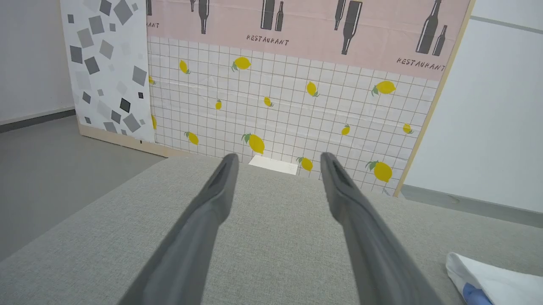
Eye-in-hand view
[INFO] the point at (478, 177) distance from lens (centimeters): 102.9
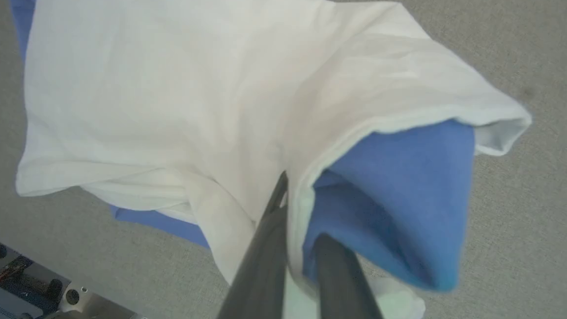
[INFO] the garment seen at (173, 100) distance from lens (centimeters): 16.5
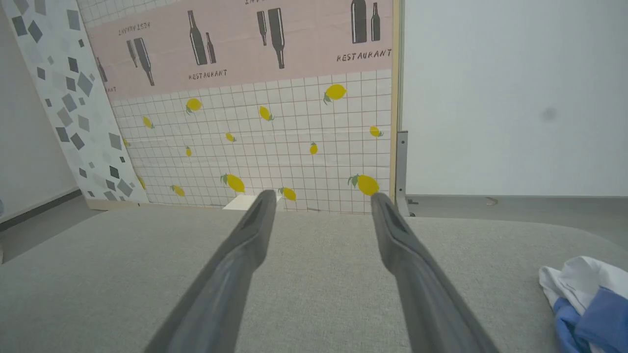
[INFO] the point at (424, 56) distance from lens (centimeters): 89.5
